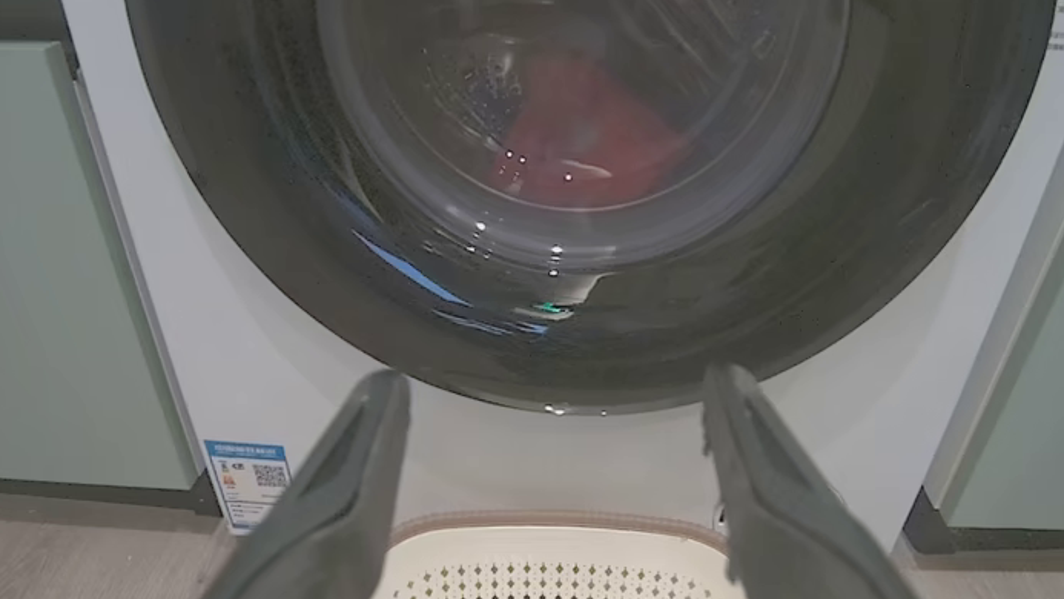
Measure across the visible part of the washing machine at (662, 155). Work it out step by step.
Physical span ≈ 59.4 cm
Opposite edges: (100, 155), (1058, 155)
Apparent span = 1058 - 100 = 958 px
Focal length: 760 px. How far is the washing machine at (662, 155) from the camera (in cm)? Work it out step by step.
Depth = focal length × physical span / apparent span = 760 × 59.4 / 958 = 47.1 cm
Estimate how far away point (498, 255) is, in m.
0.515
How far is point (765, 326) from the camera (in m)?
0.485
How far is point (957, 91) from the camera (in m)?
0.404
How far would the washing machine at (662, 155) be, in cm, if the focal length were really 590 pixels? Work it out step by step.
Depth = focal length × physical span / apparent span = 590 × 59.4 / 958 = 36.6 cm
